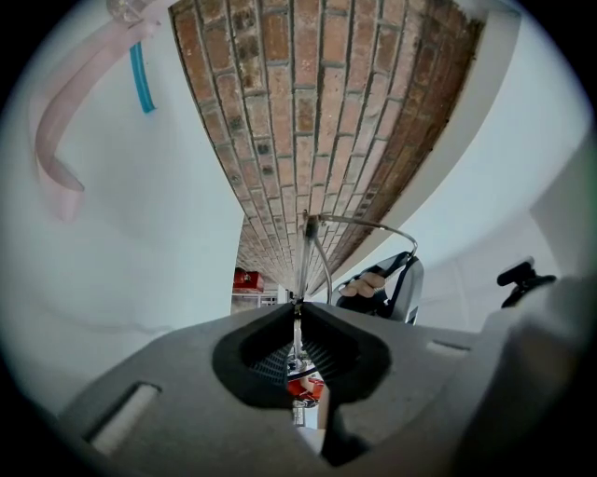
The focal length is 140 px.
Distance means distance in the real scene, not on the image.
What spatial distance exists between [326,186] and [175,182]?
1.551 ft

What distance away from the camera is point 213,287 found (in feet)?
1.178

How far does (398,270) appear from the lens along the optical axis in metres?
0.149

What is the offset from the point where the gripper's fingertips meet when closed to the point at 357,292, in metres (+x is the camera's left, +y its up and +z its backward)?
(-0.071, -0.023, -0.067)

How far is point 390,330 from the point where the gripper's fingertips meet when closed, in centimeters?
6.6

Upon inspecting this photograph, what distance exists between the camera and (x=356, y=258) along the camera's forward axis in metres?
1.058

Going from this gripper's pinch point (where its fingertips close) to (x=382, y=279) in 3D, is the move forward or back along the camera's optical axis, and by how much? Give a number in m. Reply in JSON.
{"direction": "forward", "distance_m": 0.045}

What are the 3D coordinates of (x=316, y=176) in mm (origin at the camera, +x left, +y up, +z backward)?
(-60, 213, -475)

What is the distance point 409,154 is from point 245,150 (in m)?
0.551

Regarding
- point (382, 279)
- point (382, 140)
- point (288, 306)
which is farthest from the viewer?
point (382, 140)

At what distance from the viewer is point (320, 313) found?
0.087 m

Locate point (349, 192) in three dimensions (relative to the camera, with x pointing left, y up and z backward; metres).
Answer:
(-0.207, 0.185, -0.559)

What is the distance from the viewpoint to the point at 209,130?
0.289 metres

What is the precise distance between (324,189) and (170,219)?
0.497 meters

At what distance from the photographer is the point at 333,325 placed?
0.071 metres

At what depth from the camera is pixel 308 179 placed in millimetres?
485

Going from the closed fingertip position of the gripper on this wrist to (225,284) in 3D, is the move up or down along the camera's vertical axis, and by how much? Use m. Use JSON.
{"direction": "down", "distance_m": 0.110}

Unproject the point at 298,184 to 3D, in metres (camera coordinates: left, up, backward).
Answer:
(0.003, 0.192, -0.507)

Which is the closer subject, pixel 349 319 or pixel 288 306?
pixel 349 319

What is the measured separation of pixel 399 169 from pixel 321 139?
33.4 centimetres

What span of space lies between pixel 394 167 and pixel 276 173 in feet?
1.424

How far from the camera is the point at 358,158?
1.360 ft

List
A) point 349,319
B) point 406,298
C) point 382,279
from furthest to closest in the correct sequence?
point 382,279 → point 406,298 → point 349,319

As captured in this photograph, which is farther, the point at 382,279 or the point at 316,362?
the point at 382,279

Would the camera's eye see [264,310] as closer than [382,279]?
Yes

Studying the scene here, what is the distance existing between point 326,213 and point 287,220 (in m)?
0.199

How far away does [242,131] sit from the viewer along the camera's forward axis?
0.311m
